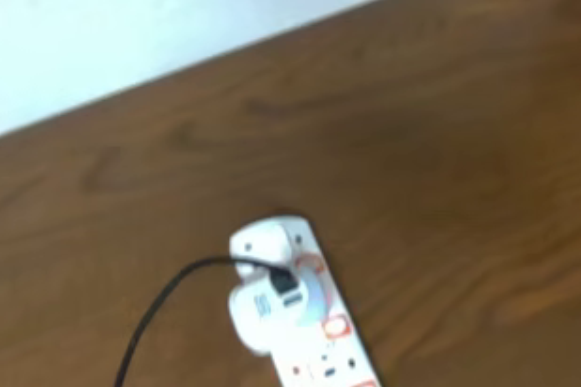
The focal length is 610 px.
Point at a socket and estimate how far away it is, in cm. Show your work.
Position in the image: (329, 384)
Edge pixels: (275, 366), (355, 330)
Size in the image = √((355 − 275)² + (366 − 330)²) = 88 px
Physical size ≈ 6.7 cm
Distance = focal length × physical size / size in the image = 610 × 6.7 / 88 = 46.4 cm
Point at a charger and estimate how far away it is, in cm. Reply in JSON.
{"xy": [281, 305], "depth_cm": 44.3}
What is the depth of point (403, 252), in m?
0.52
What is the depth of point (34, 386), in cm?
49.8
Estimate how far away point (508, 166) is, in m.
0.54
